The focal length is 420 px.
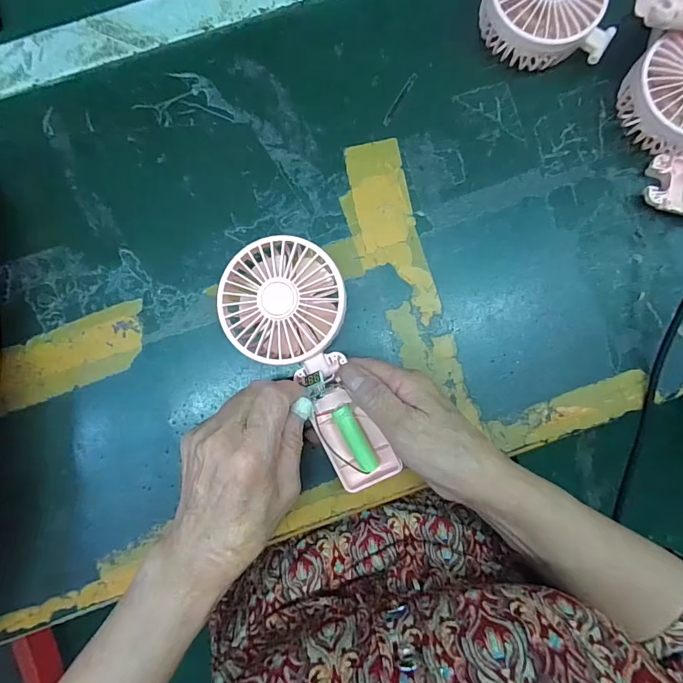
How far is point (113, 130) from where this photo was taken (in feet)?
1.088

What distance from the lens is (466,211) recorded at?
0.336 metres

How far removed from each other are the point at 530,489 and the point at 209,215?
0.296 metres

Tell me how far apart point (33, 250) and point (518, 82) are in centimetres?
41.5

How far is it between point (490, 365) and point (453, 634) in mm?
178

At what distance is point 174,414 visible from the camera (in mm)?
324

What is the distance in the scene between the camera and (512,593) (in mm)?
248

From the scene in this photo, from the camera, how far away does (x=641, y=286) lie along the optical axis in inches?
13.20

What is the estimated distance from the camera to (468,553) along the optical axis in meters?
0.336

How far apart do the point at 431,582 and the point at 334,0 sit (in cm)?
44.9

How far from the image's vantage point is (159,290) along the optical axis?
327 mm

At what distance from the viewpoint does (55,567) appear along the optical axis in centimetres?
32.2

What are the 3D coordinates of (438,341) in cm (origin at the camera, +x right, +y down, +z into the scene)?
(7.6, -0.1, 33.1)

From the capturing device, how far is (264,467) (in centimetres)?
23.5

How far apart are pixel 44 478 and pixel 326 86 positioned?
0.375 m

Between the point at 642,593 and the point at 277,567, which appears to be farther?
the point at 277,567

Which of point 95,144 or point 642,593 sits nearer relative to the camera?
point 642,593

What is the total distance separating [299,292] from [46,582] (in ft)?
0.940

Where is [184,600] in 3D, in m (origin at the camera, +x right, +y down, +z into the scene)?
(-0.088, 0.143, 0.242)

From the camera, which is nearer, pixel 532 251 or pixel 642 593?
pixel 642 593

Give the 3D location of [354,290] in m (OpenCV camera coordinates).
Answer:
(0.010, -0.041, 0.331)
